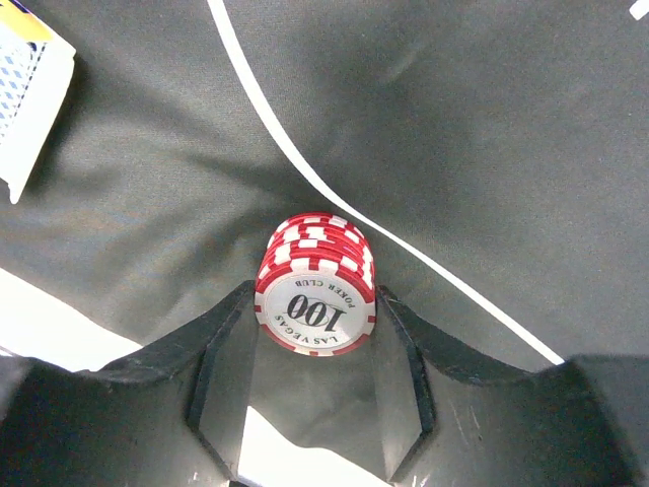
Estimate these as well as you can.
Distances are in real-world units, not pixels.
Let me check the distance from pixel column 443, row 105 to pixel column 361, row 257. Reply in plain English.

Roughly 5.4 cm.

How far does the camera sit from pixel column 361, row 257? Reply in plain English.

Looks like 13.5 cm.

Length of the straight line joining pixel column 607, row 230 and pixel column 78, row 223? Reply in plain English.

Straight line: 19.9 cm.

